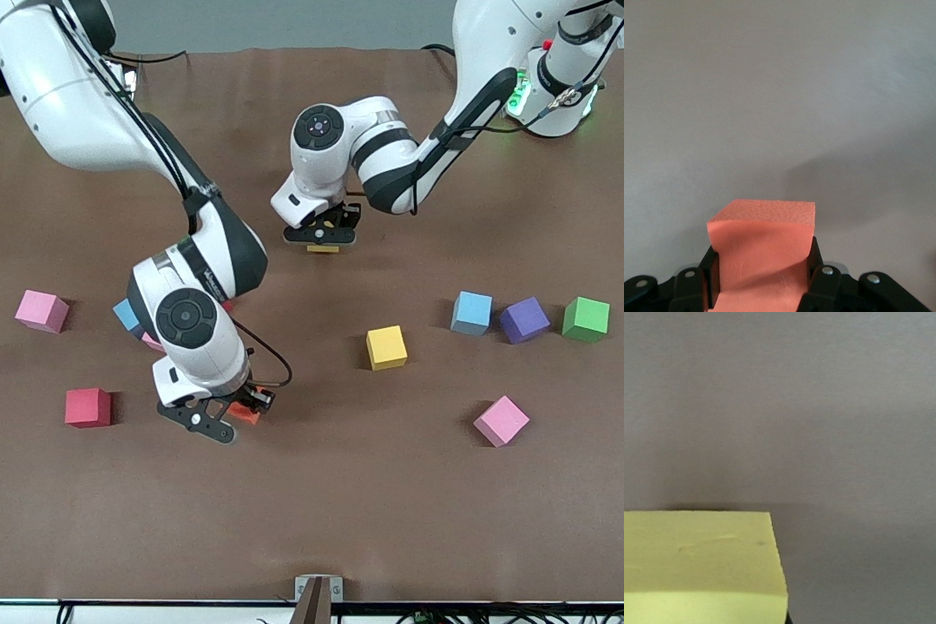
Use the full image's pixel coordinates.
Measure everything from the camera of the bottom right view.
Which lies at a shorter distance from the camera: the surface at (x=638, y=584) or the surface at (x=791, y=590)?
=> surface at (x=638, y=584)
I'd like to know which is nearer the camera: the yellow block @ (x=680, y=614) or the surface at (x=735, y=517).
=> yellow block @ (x=680, y=614)
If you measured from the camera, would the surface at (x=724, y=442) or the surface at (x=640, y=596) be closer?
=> surface at (x=640, y=596)
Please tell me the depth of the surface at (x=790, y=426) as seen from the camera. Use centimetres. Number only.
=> 19.0
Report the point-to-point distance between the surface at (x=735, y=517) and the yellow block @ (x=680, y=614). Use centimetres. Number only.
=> 5.2
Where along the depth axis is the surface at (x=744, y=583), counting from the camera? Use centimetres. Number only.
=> 12.7
